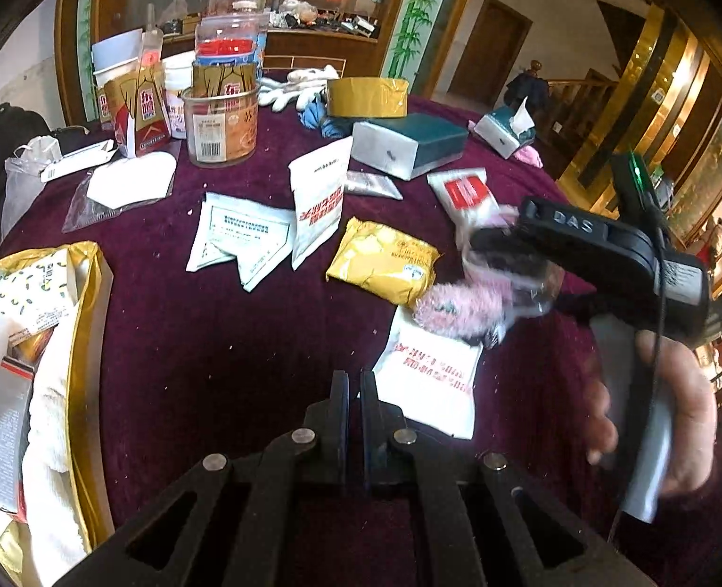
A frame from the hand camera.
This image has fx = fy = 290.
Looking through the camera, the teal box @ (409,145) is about 10.5 inches away.
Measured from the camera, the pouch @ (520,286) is 6.9 inches away.
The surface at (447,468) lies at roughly 2.5 inches from the camera.
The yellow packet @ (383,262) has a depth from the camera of 7.9 inches.
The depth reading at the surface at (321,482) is 2.5 inches.
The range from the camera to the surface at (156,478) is 4.1 inches.
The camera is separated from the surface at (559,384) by 8.0 inches.
